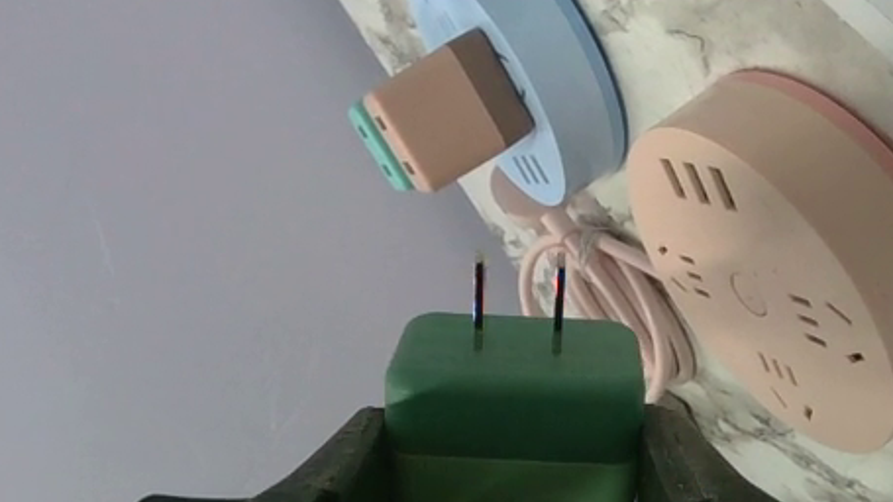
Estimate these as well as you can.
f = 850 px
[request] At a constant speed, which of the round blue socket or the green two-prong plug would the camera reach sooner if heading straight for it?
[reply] the green two-prong plug
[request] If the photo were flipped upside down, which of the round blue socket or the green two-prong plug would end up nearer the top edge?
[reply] the green two-prong plug
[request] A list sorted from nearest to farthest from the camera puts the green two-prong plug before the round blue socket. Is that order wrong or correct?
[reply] correct
